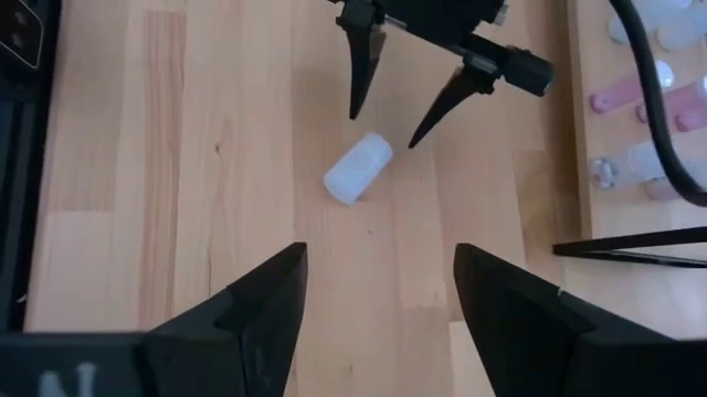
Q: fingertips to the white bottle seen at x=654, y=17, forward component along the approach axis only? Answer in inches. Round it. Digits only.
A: 12
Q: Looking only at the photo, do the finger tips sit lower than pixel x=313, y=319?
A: no
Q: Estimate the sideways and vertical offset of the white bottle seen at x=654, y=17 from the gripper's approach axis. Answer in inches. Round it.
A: right by 12, up by 4
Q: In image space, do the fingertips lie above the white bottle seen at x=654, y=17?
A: no
